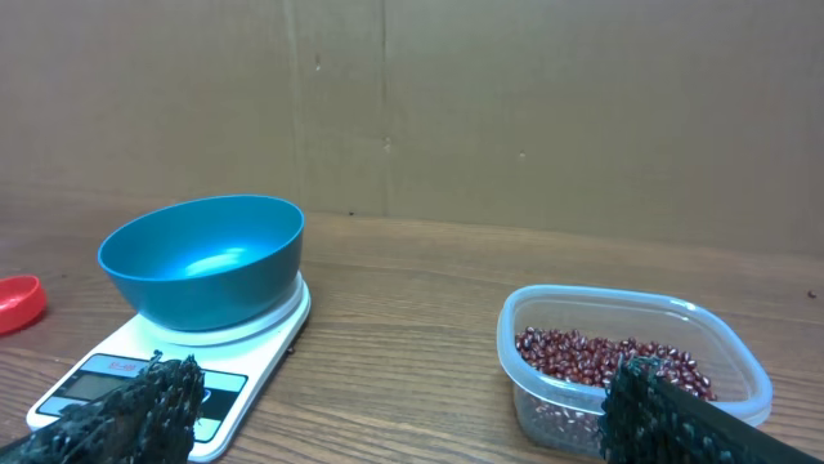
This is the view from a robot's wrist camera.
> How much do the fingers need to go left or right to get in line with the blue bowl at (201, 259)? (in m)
Estimate: 0.217m to the left.
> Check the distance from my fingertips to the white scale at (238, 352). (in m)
The fingertips are 0.290m from the white scale.
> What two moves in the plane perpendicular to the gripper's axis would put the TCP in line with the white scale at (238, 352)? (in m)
Go 0.140m to the left and 0.161m down.
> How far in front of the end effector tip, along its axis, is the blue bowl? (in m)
That'd be 0.308m.
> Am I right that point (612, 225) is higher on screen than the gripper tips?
Yes.
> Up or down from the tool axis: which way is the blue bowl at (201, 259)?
Shift down.
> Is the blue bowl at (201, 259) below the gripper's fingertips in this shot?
No.
